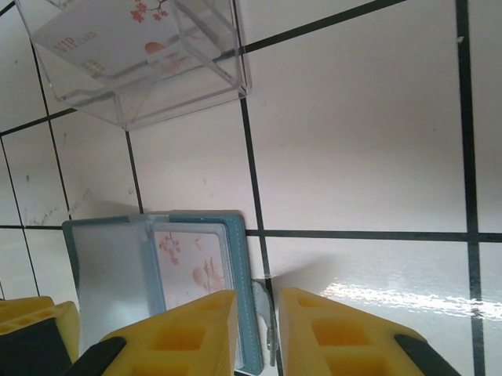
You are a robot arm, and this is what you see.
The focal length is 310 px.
Q: From where this photo was taken, how far away is the pale flower-printed card located at (190, 262)?
A: 19.9 cm
Q: left/right distance from the fingertips to the pale flower-printed card located at (190, 262)
A: Left 4.1 cm
